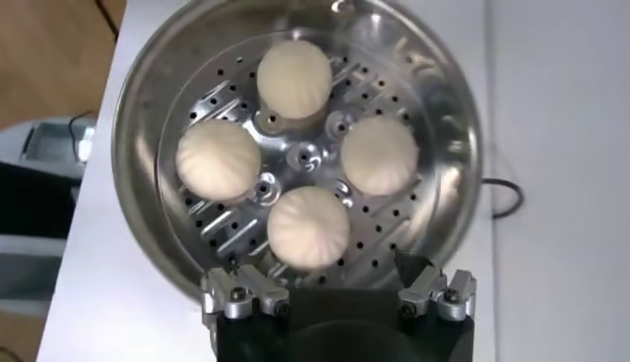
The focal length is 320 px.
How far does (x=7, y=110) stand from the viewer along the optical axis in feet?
3.93

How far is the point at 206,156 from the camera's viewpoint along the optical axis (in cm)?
27.0

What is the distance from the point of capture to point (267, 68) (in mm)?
305

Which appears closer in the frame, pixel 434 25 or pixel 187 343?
pixel 187 343

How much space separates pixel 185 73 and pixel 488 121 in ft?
1.50

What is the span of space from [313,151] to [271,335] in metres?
0.22

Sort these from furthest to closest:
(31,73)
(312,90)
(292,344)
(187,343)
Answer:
(31,73) > (187,343) > (312,90) > (292,344)

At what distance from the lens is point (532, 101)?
1.742ft

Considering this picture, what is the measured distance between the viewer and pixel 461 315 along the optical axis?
14.5 cm

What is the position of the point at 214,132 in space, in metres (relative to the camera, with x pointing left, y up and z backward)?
(0.090, 0.043, -0.277)

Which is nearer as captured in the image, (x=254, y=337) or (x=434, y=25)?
(x=254, y=337)

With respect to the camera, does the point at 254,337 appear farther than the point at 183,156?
No

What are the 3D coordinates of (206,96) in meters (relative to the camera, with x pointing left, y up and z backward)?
(0.116, 0.088, -0.330)

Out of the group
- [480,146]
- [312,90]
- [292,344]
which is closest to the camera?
[292,344]

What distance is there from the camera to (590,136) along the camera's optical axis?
1.726 ft

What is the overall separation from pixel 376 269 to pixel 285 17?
269 mm

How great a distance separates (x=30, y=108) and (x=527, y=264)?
1626mm

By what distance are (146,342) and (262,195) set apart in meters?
0.27

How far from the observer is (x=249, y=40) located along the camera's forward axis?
1.118ft

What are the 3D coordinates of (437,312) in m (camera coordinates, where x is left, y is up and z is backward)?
(-0.055, -0.060, -0.149)

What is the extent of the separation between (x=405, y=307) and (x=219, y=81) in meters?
0.29

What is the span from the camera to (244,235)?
0.31m

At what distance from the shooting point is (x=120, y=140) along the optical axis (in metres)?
0.25
